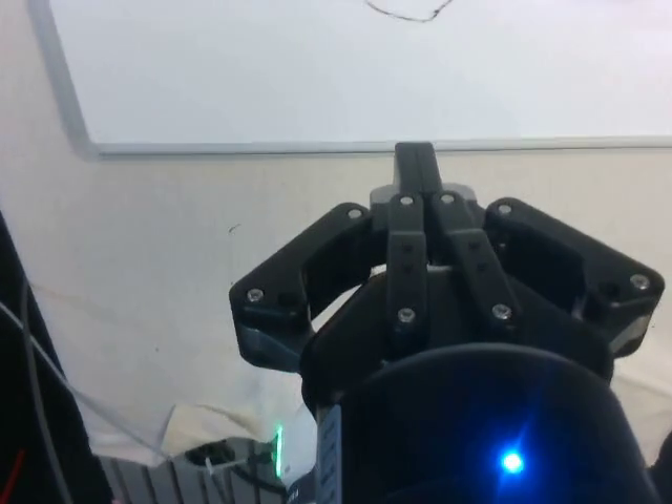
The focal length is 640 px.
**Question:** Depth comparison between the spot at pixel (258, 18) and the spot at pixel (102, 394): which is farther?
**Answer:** spot at pixel (102, 394)

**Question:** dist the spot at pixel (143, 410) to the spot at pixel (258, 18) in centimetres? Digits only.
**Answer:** 53.6

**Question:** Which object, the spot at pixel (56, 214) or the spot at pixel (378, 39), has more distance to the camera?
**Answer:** spot at pixel (56, 214)

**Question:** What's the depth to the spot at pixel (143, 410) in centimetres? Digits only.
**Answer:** 82.4

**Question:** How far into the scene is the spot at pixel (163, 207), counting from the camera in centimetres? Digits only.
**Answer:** 61.0

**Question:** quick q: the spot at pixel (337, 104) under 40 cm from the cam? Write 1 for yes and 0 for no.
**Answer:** 0

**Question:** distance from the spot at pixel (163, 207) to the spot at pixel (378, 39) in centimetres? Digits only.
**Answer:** 25.6

